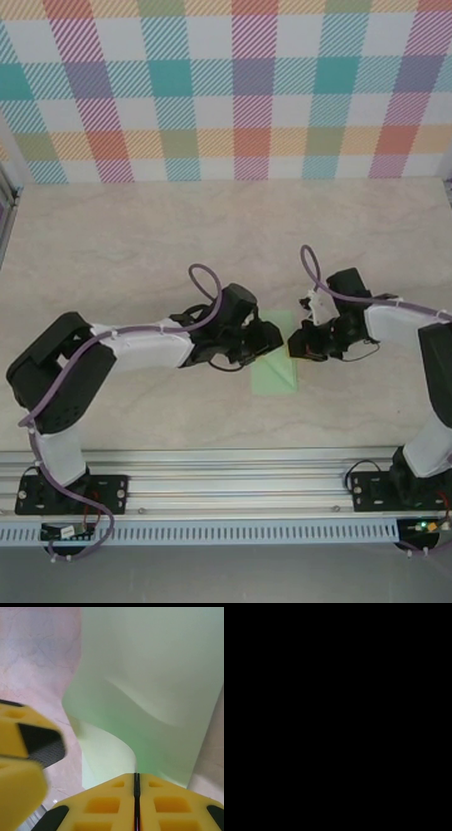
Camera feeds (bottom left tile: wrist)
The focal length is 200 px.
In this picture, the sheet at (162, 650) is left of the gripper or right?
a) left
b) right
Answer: b)
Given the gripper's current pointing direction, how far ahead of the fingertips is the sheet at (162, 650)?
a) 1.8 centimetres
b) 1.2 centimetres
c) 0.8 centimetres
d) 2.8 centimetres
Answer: d)
